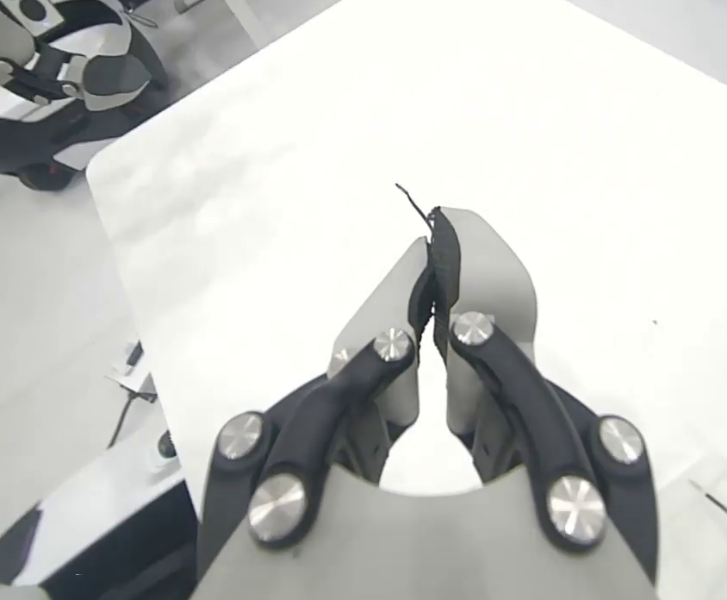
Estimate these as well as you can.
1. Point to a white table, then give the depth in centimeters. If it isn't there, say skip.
x=659, y=196, 26cm
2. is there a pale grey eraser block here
No.
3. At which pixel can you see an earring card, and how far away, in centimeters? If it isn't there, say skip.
skip
